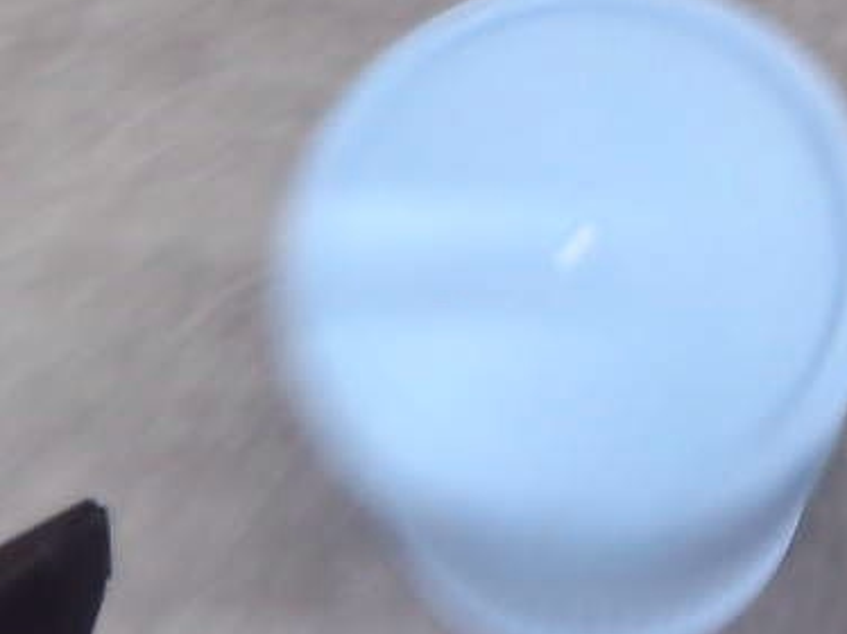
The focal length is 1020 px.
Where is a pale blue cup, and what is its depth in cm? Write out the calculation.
Position in the image: (583, 266)
Opposite edges: (296, 183), (838, 429)
Apparent size = √((838 − 296)² + (429 − 183)²) = 595 px
Physical size ≈ 5.7 cm
Distance = focal length × physical size / apparent size = 1020 × 5.7 / 595 = 9.8 cm
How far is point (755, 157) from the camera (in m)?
0.10
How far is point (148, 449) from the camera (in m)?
0.21
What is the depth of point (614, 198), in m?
0.10
